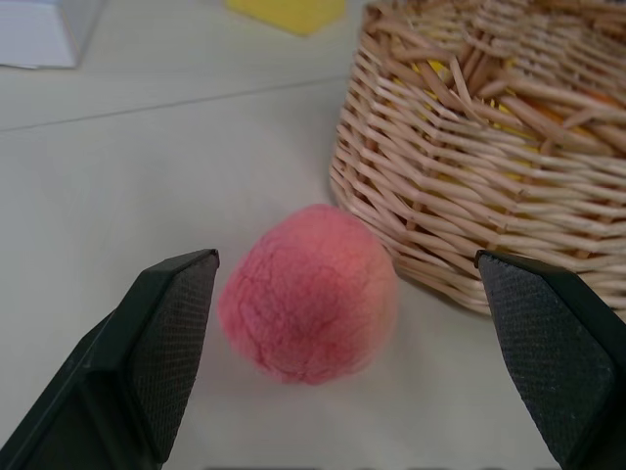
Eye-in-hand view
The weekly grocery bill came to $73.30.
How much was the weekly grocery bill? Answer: The weekly grocery bill was $73.30.
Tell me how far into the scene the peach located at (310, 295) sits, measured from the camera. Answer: 12.6 cm.
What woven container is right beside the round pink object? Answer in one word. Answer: Basket
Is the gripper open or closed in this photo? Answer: It is open
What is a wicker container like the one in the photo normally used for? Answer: Holding or carrying things
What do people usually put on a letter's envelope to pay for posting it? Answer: A postage stamp
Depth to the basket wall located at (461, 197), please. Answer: 15.2 cm.
